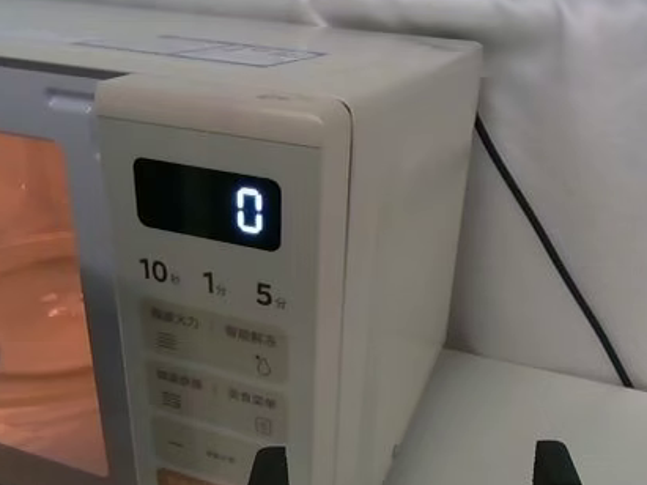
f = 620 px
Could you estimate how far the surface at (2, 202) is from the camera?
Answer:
58.2 cm
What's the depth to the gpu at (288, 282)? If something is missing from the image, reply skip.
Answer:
skip
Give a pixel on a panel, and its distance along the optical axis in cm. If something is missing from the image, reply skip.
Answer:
(218, 333), 22.0 cm
